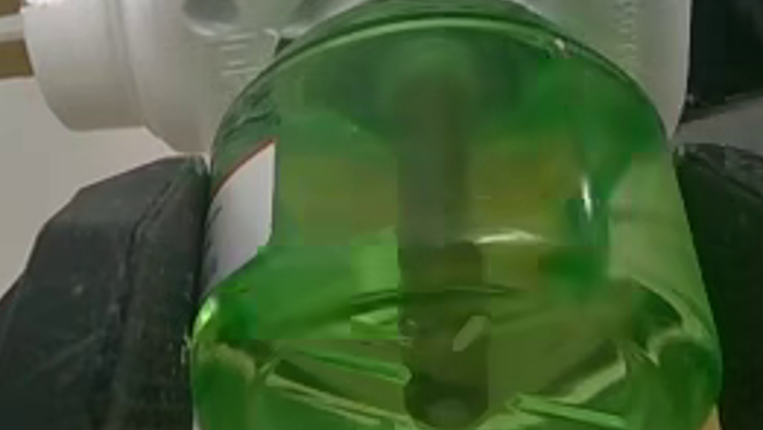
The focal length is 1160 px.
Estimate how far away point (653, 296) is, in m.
0.076
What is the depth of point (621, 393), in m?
0.082
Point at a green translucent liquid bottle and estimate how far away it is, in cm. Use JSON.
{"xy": [451, 326], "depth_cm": 7.9}
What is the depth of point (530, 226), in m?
0.077
